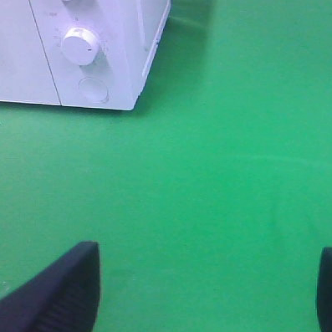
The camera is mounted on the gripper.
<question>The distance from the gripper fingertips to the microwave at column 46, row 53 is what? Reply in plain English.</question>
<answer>Right now, the microwave at column 46, row 53 is 42.9 cm from the gripper tips.</answer>
